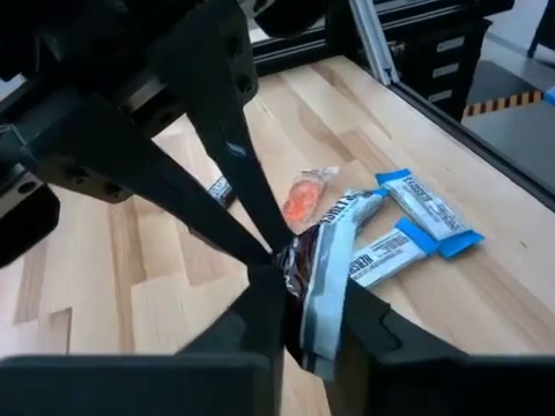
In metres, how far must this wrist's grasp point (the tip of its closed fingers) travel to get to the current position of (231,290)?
0.17

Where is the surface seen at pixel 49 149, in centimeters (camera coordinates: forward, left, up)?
(9.5, 6.0, 1.5)

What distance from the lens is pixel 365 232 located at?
0.953 feet

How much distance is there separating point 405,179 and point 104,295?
0.25 meters

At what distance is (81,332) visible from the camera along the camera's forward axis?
252 millimetres

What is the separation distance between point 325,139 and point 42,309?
29.1 centimetres

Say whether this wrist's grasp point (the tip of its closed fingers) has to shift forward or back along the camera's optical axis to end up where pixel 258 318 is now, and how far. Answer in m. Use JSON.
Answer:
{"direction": "back", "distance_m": 0.040}

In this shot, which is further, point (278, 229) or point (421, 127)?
point (421, 127)

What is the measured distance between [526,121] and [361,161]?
1.71 metres

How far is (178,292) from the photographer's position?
10.58 inches

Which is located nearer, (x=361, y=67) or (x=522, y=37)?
(x=361, y=67)

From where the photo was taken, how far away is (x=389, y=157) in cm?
35.4

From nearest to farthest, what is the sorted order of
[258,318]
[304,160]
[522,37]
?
[258,318] < [304,160] < [522,37]

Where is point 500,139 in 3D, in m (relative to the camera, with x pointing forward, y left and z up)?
(1.622, -0.944, 0.293)

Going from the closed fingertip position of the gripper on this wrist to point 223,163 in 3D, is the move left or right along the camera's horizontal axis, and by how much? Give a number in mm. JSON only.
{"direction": "left", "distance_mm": 22}

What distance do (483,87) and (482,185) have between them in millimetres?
1953

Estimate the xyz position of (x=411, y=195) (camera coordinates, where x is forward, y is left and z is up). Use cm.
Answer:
(29.8, -10.4, 0.9)

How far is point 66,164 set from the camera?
0.10 metres

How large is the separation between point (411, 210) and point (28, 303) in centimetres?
30.0

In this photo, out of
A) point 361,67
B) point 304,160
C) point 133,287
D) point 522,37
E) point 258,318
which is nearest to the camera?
point 258,318

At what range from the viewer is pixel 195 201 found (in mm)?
108

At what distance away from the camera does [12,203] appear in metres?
0.12

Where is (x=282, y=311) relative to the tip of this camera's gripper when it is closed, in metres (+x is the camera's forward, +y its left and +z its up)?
(-0.036, 0.005, 0.000)

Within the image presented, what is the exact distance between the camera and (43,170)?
0.10 m

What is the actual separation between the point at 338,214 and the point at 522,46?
8.569ft

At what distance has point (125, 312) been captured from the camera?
10.27 inches

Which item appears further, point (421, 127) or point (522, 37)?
point (522, 37)
